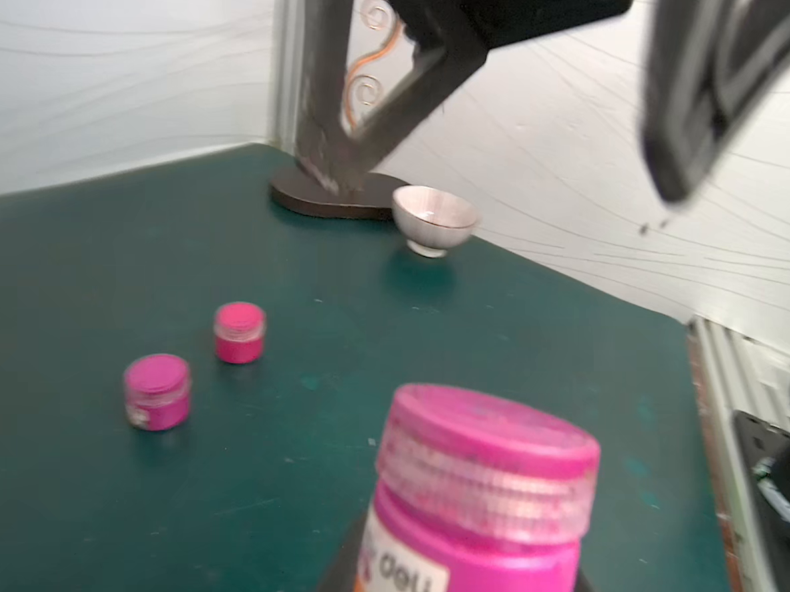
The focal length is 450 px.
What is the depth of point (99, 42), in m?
0.475
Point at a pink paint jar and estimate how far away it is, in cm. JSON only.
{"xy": [156, 378], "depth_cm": 27.6}
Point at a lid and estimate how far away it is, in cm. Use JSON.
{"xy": [494, 467], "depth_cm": 6.0}
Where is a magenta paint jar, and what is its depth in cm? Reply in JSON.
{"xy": [476, 528], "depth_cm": 6.0}
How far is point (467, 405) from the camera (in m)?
0.072
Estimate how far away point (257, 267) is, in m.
0.456
